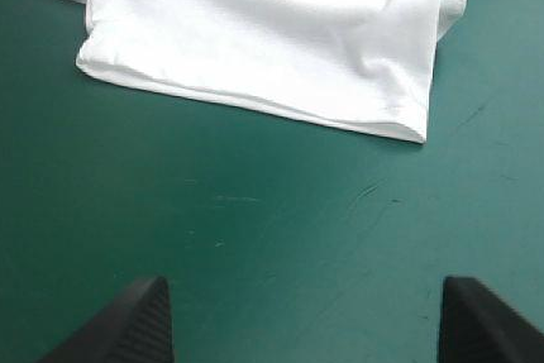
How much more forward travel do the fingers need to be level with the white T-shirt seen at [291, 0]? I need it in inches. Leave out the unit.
10.4
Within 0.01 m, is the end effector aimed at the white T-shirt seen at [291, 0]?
Nope
